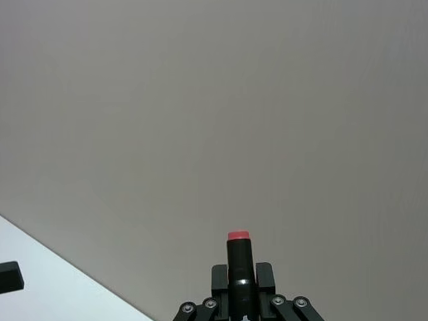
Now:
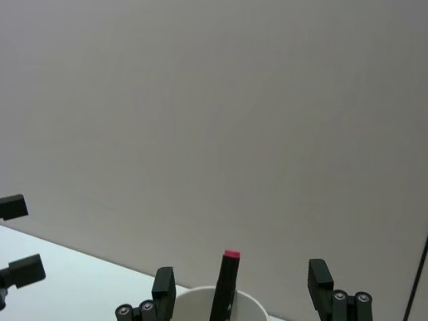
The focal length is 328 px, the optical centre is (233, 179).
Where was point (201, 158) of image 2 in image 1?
[270, 217]
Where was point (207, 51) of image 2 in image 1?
[296, 74]
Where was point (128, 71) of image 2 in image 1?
[190, 95]
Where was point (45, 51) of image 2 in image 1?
[104, 66]
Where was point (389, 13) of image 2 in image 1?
out of view
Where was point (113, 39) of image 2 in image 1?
[176, 55]
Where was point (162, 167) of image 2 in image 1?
[219, 219]
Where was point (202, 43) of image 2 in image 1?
[290, 63]
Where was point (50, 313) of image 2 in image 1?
out of view
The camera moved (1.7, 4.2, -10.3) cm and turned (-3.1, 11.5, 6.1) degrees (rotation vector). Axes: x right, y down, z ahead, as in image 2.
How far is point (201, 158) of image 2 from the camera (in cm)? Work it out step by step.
In image 1: (270, 217)
Lens distortion: small
Without the rotation = (270, 217) rotated by (3.1, -11.5, -6.1) degrees = (207, 198)
Shift in y = 198 - 158 = 40 px
Pixels from centre = 198 - 179 = 19 px
Depth = (focal length · move down - pixels from centre · move ahead) / shift = (328 · 4.2 - 19 · (-10.3)) / 40 = (1377.6 - (-195.7)) / 40 = 1573.3 / 40 = 39.3 cm
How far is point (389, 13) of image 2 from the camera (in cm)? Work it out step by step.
In image 1: out of view, so can't triangulate
Depth ≈ 28.3 cm
